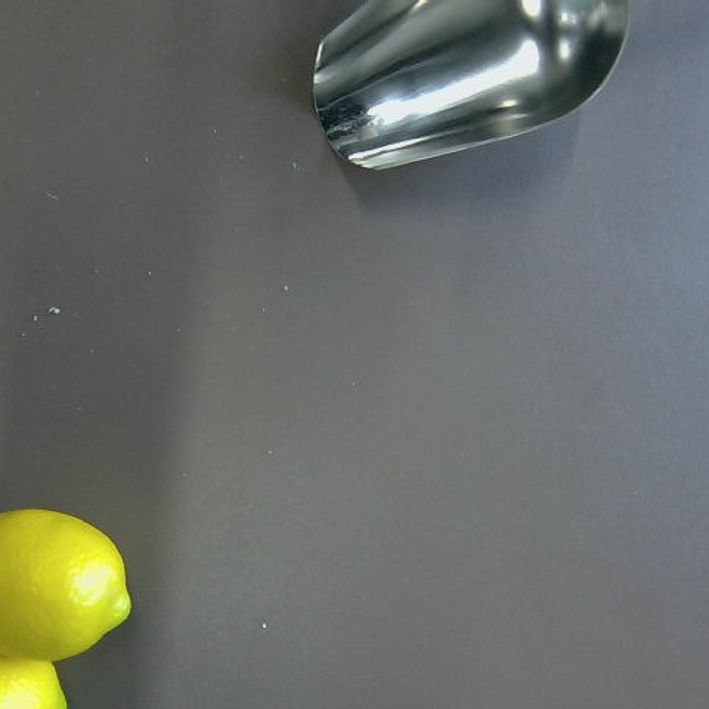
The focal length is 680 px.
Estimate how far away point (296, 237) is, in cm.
35.7
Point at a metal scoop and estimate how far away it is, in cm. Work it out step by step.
Location: (421, 80)
Edge pixels: (313, 84), (601, 84)
Size in the image = 601 - 313 = 288 px
True size ~ 13.6 cm
Depth = focal length * true size / size in the image = 680 * 13.6 / 288 = 32.1 cm
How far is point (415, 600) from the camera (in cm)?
37.4
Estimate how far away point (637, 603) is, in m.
0.379
